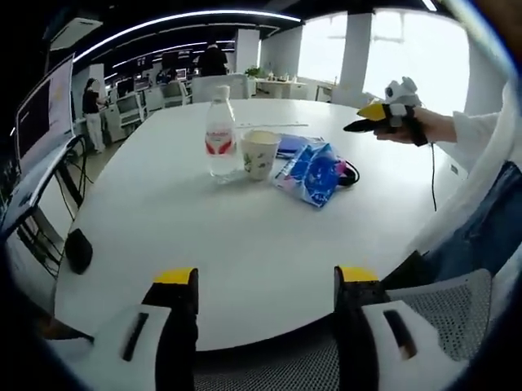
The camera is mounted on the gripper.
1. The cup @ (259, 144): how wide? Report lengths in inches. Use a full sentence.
From the image, the width of the cup @ (259, 144) is estimated at 2.3 in.
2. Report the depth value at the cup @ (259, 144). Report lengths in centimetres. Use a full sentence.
The camera sees the cup @ (259, 144) at a depth of 27.8 cm.
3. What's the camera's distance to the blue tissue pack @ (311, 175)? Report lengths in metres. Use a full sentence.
Relative to the camera, the blue tissue pack @ (311, 175) sits at a depth of 0.313 m.
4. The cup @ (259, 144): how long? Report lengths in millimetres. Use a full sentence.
At its longest, the cup @ (259, 144) measures roughly 98 mm.
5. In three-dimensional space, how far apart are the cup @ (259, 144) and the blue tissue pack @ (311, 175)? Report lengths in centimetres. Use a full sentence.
The vector from the cup @ (259, 144) to the blue tissue pack @ (311, 175) has a length of 11.2 cm.
